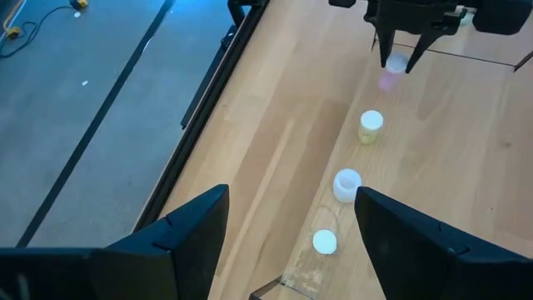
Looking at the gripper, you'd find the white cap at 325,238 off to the right in this shot.
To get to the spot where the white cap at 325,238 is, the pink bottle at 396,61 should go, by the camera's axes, 0.101 metres to the left, 0.215 metres down and 0.041 metres back.
